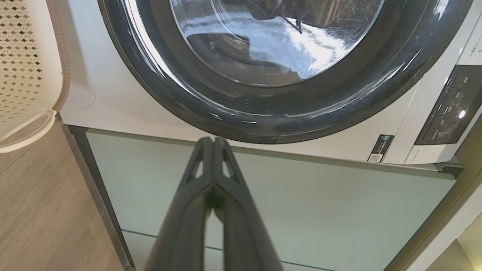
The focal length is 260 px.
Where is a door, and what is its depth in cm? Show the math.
Position in the image: (407, 56)
Endpoints: (109, 33), (456, 33)
Apparent span = 456 - 109 = 347 px
Real span ≈ 45.7 cm
Depth = focal length · real span / apparent span = 260 · 45.7 / 347 = 34.2 cm
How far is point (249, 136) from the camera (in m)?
0.442
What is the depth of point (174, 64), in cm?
41.1
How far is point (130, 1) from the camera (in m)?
0.374
